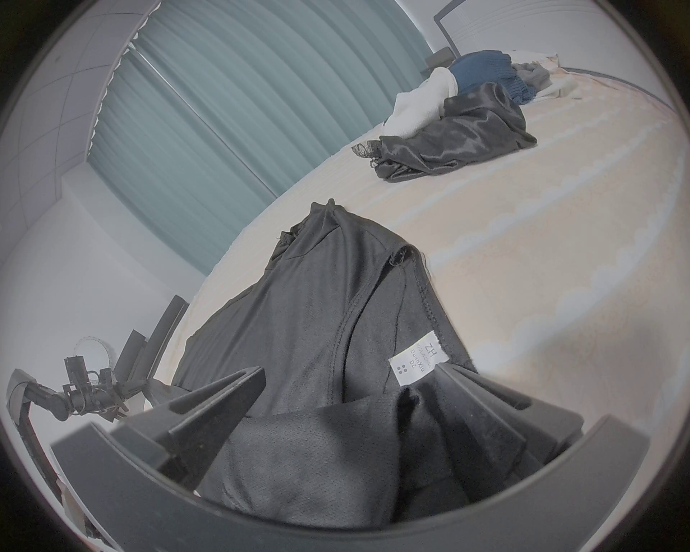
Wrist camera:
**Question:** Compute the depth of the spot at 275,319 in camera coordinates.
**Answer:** 8.4 inches

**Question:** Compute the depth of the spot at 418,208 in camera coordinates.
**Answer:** 7.3 inches

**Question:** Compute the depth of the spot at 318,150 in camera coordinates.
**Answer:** 50.3 inches

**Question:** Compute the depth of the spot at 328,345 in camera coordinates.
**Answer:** 5.5 inches

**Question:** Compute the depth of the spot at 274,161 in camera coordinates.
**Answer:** 52.0 inches

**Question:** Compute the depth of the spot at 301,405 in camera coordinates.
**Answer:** 4.6 inches

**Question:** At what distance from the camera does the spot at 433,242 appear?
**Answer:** 5.7 inches

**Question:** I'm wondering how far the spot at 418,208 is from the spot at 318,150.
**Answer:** 57.1 inches

